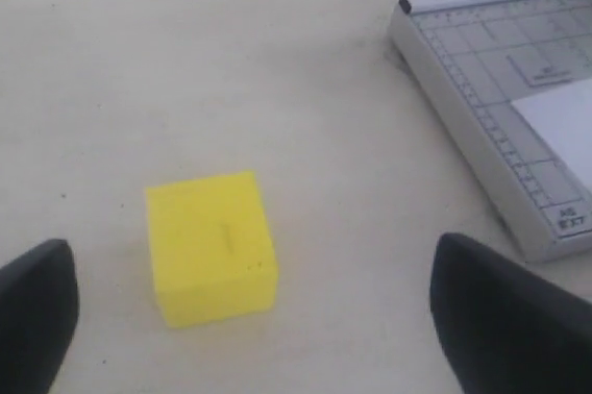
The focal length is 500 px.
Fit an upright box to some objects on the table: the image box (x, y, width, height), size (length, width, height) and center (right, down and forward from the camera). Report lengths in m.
1. yellow cube: [146, 172, 132, 155], [0.061, 0.060, 0.059], [-0.048, 0.032, 0.282] m

